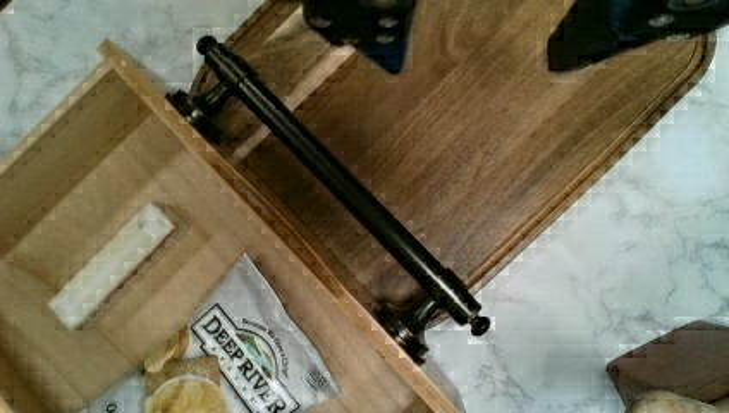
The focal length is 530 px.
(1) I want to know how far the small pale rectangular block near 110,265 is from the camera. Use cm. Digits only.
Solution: 41.7
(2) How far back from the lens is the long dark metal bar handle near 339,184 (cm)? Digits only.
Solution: 38.4
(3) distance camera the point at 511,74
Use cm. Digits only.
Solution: 44.9
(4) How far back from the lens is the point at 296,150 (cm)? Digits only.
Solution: 39.1
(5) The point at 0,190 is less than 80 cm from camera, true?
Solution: yes
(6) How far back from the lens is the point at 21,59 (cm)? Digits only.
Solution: 50.0
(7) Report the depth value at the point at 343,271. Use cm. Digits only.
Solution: 41.6
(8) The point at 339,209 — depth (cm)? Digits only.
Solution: 45.2
